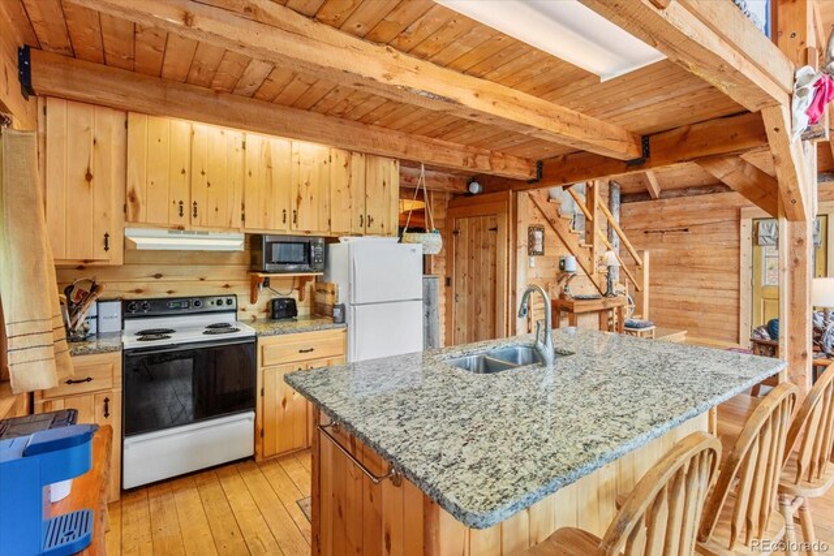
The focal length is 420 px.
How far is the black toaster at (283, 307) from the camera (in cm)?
341.2
